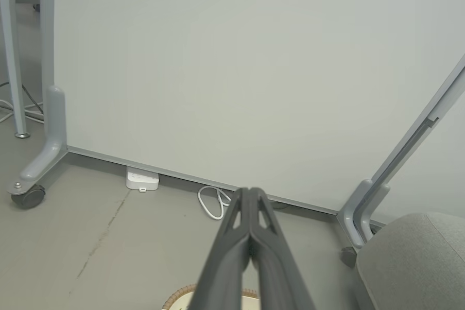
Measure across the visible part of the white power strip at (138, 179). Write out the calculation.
True size ≈ 9.5 cm
Edges: (126, 177), (158, 184)
Size in the image = √((158 - 126)² + (184 - 177)²) = 33 px
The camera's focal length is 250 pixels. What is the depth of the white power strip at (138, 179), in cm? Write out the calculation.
Depth = focal length · true size / size in the image = 250 · 9.5 / 33 = 72.0 cm
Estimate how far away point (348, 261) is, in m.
0.840
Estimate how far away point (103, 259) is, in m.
0.562
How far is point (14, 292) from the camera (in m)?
0.449
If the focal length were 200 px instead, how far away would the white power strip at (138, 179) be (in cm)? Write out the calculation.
Depth = focal length · true size / size in the image = 200 · 9.5 / 33 = 57.6 cm
